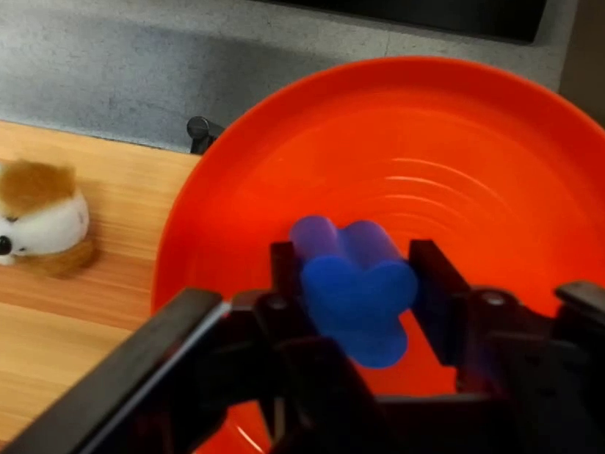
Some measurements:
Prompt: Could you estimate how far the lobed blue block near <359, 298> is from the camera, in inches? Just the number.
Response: 6.1

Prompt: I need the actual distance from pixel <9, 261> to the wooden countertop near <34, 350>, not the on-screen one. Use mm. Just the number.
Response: 42

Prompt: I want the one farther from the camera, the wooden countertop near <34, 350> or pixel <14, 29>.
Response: pixel <14, 29>

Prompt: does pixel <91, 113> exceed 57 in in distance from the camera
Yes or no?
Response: No

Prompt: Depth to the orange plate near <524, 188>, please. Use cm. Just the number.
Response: 19.3

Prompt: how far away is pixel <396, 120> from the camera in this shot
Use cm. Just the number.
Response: 20.1

